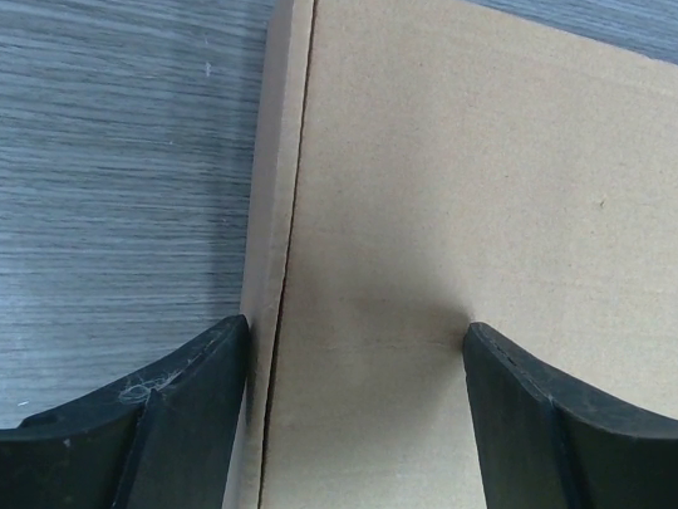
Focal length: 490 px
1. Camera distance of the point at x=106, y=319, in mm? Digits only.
176
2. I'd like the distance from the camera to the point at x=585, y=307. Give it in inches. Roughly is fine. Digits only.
6
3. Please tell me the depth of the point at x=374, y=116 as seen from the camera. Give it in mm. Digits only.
135
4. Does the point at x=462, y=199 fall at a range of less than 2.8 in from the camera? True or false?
False.
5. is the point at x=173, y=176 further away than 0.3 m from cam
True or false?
False.
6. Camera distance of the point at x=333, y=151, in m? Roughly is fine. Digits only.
0.13
